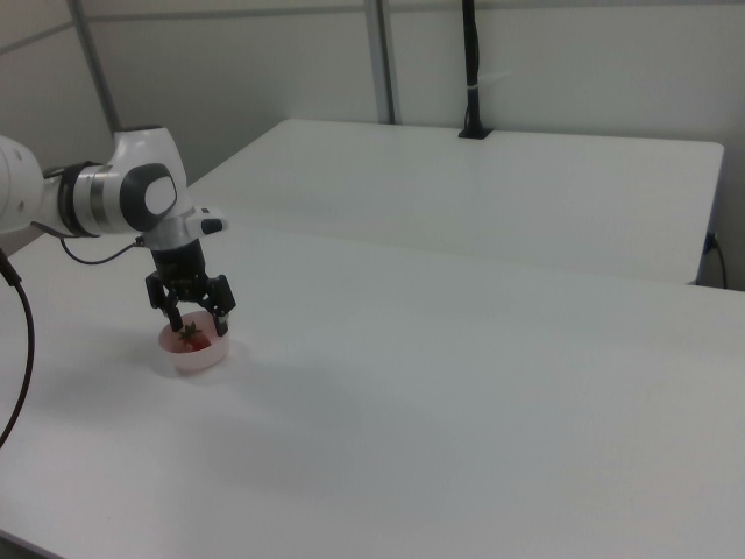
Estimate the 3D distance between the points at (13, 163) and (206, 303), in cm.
44.2
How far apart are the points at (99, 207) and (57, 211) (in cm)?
6.6
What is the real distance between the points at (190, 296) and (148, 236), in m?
0.120
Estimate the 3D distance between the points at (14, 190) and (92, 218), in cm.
22.9
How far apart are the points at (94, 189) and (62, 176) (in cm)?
6.4
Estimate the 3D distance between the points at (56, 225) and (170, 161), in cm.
18.0
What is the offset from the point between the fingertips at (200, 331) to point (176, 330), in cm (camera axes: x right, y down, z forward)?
-4.3, -0.1, 0.9
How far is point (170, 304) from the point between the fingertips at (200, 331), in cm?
6.8
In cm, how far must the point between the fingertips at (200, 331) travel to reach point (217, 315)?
7.0
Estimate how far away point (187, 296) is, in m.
1.126
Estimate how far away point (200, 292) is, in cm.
112.5
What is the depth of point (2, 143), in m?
0.731
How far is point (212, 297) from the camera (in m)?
1.140
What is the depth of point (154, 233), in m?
1.055
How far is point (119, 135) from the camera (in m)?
1.001
